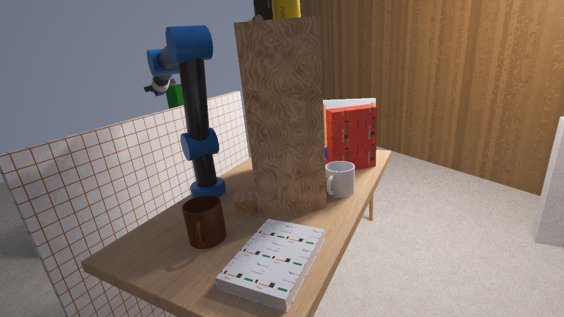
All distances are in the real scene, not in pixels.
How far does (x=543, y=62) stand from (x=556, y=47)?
113 mm

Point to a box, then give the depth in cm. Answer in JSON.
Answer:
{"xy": [352, 135], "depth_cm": 92.6}

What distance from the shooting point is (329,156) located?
3.201ft

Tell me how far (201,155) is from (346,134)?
1.457 ft

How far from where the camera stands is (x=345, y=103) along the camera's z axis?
234.0 cm

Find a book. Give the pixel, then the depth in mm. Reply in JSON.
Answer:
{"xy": [272, 264], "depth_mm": 535}

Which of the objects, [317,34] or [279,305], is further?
[317,34]

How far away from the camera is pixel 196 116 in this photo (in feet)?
2.50

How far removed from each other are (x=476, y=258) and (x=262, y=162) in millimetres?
1706

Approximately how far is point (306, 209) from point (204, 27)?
50.2 cm

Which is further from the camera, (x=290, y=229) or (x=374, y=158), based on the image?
(x=374, y=158)

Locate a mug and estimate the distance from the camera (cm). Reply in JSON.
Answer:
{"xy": [204, 221], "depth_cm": 61.8}

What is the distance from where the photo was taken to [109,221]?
2.821 feet

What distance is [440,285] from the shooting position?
158.6cm

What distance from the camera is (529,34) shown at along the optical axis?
2153 mm

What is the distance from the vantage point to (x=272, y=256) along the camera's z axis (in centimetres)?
55.4

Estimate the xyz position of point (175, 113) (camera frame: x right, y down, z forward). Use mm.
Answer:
(-375, -158, 1033)

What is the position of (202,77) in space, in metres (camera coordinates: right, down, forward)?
(-0.195, -0.200, 0.721)

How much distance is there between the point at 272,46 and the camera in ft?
2.00

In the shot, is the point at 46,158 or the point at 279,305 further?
the point at 46,158
